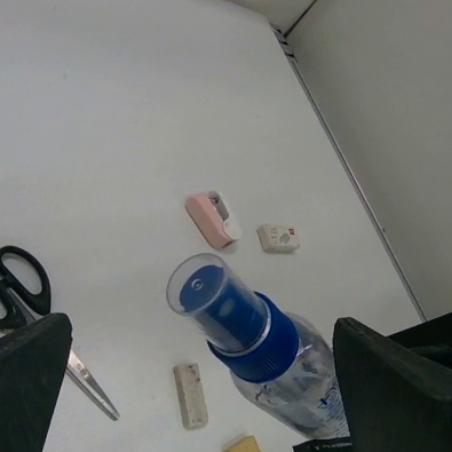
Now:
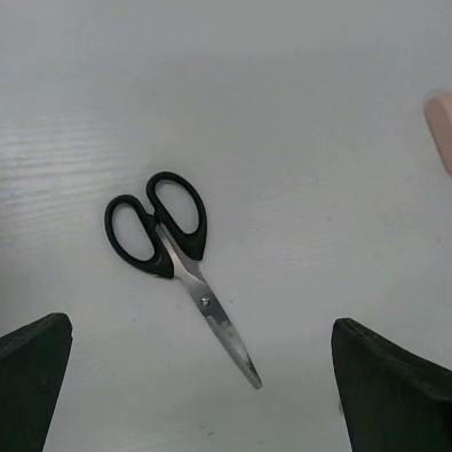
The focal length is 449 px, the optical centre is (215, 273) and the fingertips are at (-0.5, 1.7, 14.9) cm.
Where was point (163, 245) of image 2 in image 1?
[14, 304]
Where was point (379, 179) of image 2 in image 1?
[168, 250]
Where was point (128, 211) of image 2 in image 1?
out of view
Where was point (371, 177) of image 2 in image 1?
[162, 249]
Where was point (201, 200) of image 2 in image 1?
[43, 269]
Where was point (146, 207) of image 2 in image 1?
out of view
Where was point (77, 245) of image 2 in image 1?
out of view
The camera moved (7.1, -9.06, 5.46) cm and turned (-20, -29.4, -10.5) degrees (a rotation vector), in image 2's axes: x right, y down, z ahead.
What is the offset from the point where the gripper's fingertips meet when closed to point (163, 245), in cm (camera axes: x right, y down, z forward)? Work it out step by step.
Same point in image 1: (14, 304)
Lens distortion: small
With the camera's turn undone = (14, 304) rotated by (20, 29.4, 10.5) degrees = (267, 130)
Disparity in y = 130 - 245 = -115 px
Pixels from centre = 130 - 273 = -143 px
Depth = (focal length × move down - pixels from centre × move ahead) / disparity = (449 × (-9.06) - (-143) × 5.46) / (-115) = (-4067.94 - (-780.78)) / (-115) = -3287.16 / (-115) = 28.6 cm
Right of the camera = (x - centre x) × depth / focal length = (163 - 215) × 28.6 / 449 = -3.3 cm
Down from the camera = (y - centre y) × depth / focal length = (245 - 273) × 28.6 / 449 = -1.8 cm
From the fingertips = (right, down, depth) - fingertips = (-3.3, -1.8, 28.6) - (-0.5, 1.7, 14.9) = (-2.8, -3.5, 13.7) cm
Between the fingers? no
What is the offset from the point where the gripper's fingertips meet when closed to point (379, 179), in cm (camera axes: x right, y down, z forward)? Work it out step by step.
Same point in image 1: (168, 250)
Lens distortion: small
With the camera's turn undone = (168, 250) rotated by (20, 29.4, 10.5) degrees = (441, 84)
Disparity in y = 84 - 179 = -95 px
Pixels from centre = 84 - 273 = -189 px
Depth = (focal length × move down - pixels from centre × move ahead) / disparity = (449 × (-9.06) - (-189) × 5.46) / (-95) = (-4067.94 - (-1031.94)) / (-95) = -3036 / (-95) = 32.0 cm
Right of the camera ≈ 11.8 cm
Down from the camera ≈ -6.8 cm
From the fingertips = (right, down, depth) - fingertips = (11.8, -6.8, 32.0) - (-0.5, 1.7, 14.9) = (12.3, -8.5, 17.1) cm
Between the fingers? no
